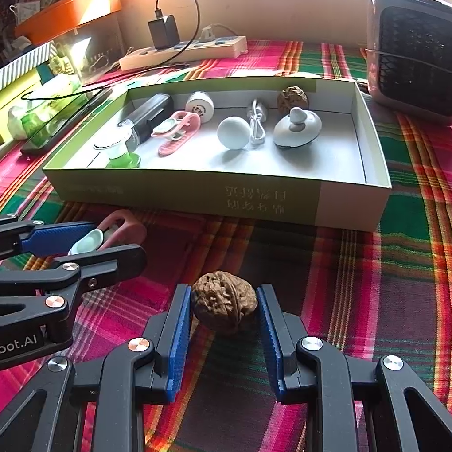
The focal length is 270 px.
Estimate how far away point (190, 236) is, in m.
0.16
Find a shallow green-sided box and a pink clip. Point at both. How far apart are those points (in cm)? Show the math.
Shallow green-sided box: at (333, 181), depth ≈ 12.2 cm
Pink clip: at (187, 125), depth ≈ 22.7 cm
Difference across the image ≈ 10.6 cm
Depth difference = 22.7 - 12.2 = 10.5 cm
Straight-line distance = sqrt(difference across the image^2 + depth difference^2) = sqrt(10.6^2 + 10.5^2) = 14.9 cm
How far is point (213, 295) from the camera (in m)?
0.11
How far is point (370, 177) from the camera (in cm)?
15.5
